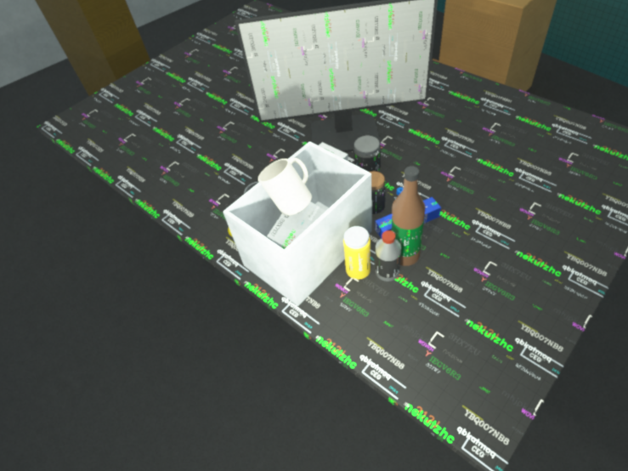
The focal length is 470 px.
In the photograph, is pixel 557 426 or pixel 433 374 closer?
pixel 433 374

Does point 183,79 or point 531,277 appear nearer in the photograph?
point 531,277

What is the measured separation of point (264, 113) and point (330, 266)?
1.839 ft

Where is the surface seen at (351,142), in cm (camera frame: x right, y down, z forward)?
(12.1, -30.1, 150.3)

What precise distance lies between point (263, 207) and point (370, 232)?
0.996 ft

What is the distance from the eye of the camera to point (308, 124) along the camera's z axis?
5.243 feet

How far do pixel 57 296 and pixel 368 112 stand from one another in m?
1.758

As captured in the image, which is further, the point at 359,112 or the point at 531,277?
the point at 359,112

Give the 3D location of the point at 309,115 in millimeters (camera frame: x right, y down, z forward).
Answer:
(-13, -379, 1466)

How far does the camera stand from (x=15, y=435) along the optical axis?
1.896 m

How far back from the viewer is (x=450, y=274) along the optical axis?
3.838 ft

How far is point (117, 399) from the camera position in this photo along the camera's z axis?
1.944 meters

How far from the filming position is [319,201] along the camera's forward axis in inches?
53.46

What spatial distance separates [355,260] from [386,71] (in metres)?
0.606

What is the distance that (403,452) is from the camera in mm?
1699

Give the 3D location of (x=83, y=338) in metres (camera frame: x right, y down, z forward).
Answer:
(-1.046, 0.469, 2.140)

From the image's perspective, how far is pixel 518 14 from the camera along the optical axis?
2231 millimetres

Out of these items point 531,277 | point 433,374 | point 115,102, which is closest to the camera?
point 433,374

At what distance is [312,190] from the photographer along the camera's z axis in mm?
1314

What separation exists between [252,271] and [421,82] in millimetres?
762

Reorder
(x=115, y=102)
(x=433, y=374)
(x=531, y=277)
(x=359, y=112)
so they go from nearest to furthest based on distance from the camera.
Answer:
(x=433, y=374) → (x=531, y=277) → (x=359, y=112) → (x=115, y=102)

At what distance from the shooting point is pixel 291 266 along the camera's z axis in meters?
1.036

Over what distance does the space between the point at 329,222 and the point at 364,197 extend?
0.131 meters
